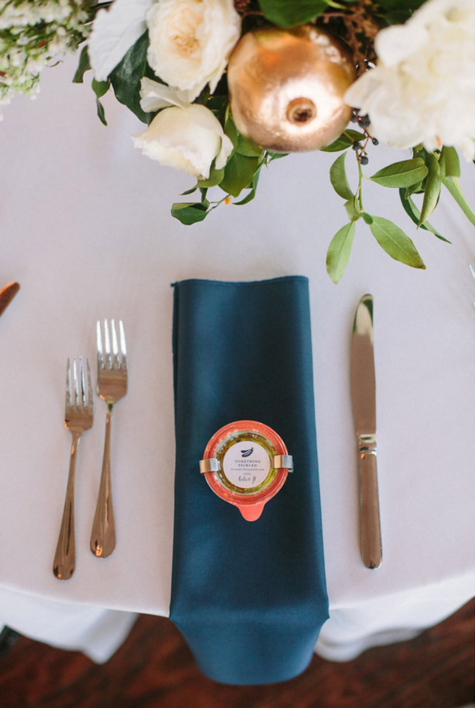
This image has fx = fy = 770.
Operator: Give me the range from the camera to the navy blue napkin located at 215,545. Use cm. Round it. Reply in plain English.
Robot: The z-distance from the camera to the navy blue napkin located at 215,545 is 64 centimetres.
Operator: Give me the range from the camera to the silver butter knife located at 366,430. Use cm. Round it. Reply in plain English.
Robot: The z-distance from the camera to the silver butter knife located at 366,430 is 67 centimetres.
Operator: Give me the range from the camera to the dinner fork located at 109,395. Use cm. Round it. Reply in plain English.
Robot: The z-distance from the camera to the dinner fork located at 109,395 is 69 centimetres.
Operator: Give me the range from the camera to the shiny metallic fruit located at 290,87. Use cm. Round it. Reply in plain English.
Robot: The z-distance from the camera to the shiny metallic fruit located at 290,87 is 47 centimetres.
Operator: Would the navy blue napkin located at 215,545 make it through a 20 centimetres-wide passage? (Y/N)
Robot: Y
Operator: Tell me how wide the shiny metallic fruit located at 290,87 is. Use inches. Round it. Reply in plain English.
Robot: For the shiny metallic fruit located at 290,87, the width is 3 inches.
